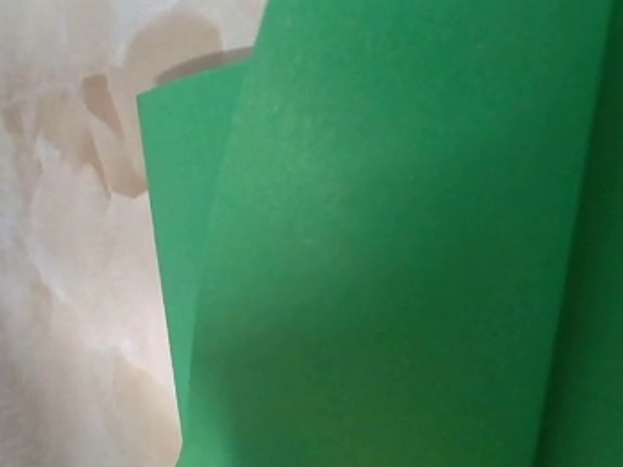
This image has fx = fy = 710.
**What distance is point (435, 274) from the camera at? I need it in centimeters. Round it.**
7 centimeters

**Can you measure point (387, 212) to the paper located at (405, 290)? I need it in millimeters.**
8 millimeters

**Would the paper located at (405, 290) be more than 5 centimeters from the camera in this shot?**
yes

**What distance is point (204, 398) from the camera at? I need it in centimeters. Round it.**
9 centimeters

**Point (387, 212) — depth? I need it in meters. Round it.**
0.07 meters

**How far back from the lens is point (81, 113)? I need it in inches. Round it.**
5 inches

